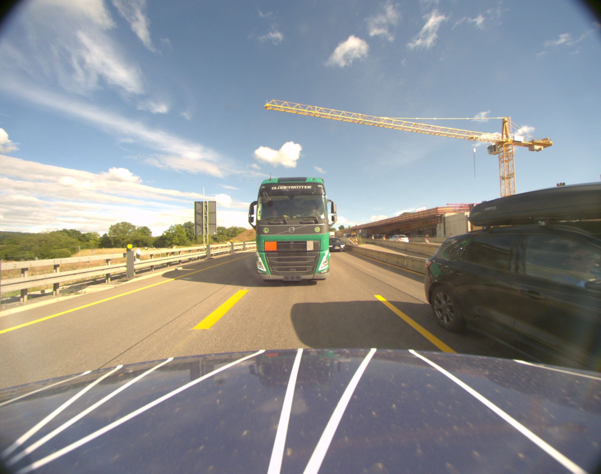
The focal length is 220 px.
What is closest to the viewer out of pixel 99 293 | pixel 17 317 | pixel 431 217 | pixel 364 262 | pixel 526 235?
pixel 526 235

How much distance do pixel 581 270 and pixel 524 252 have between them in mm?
1026

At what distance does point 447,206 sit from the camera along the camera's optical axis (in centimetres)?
3824

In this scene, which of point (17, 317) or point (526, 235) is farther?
point (17, 317)

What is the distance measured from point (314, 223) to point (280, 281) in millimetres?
2158

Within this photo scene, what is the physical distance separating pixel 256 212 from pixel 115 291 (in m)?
6.09

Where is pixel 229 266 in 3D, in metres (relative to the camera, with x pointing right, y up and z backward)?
(-4.51, -1.88, -13.61)

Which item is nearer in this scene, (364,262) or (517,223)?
(517,223)

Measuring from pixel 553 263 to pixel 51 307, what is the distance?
34.6 ft

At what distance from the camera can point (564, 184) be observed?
68.2 ft

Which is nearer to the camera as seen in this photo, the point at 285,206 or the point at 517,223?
the point at 517,223

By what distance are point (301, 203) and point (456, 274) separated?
479cm

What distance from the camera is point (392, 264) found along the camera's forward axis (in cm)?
1150

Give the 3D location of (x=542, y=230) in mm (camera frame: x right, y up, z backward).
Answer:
(2645, 74, -2369)

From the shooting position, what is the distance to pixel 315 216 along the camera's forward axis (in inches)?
327

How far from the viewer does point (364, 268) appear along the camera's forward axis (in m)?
11.0

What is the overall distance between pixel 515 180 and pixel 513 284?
243ft

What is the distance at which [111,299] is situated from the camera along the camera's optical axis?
654cm

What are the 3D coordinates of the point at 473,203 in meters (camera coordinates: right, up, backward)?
(30.38, 5.86, -38.05)

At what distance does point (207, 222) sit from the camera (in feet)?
63.7

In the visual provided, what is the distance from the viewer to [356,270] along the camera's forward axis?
10669 millimetres

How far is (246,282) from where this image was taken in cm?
854

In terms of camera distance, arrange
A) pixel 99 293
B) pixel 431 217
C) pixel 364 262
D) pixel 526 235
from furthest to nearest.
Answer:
pixel 431 217, pixel 364 262, pixel 99 293, pixel 526 235
